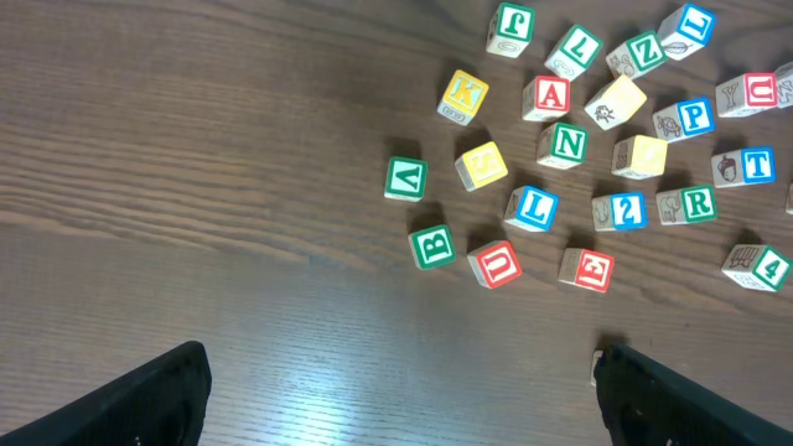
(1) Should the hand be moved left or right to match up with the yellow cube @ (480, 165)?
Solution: right
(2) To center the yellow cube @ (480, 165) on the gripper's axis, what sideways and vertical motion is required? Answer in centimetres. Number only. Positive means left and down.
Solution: -6.5, 2.9
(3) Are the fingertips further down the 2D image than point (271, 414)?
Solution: no
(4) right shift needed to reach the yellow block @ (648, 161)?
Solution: yes
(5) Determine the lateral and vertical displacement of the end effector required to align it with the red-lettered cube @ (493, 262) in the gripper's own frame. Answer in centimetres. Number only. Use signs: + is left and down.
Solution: -7.6, 9.8
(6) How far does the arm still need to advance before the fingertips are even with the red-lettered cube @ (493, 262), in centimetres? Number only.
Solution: 20.7
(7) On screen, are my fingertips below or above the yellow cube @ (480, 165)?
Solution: below
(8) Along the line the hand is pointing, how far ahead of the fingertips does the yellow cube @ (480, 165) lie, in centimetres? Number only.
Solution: 24.3
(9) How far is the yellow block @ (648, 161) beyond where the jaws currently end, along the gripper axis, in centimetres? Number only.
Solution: 25.7
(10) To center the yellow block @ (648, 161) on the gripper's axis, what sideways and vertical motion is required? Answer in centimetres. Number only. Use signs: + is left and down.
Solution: -21.1, 3.0
